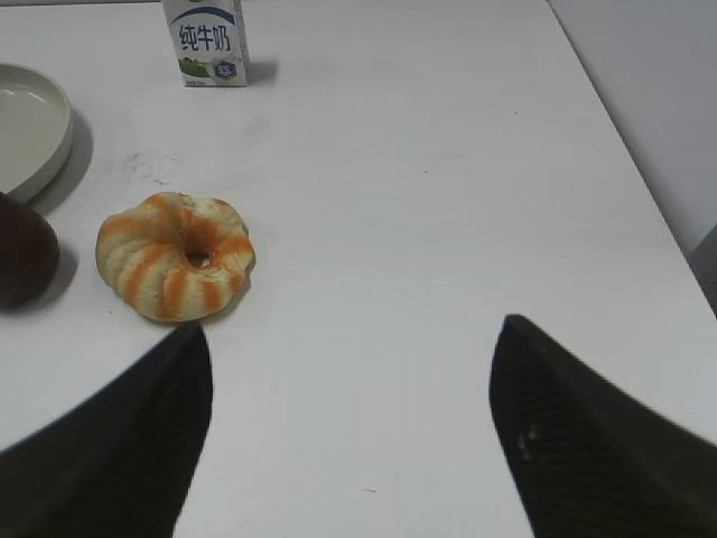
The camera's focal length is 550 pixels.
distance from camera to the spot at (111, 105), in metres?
About 0.516 metres
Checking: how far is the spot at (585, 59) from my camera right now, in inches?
About 22.4 inches
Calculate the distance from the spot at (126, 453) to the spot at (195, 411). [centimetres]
About 3.0 centimetres
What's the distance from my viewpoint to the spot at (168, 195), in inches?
About 15.6 inches
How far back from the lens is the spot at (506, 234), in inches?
About 16.4 inches
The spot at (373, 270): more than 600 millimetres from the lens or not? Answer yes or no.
No
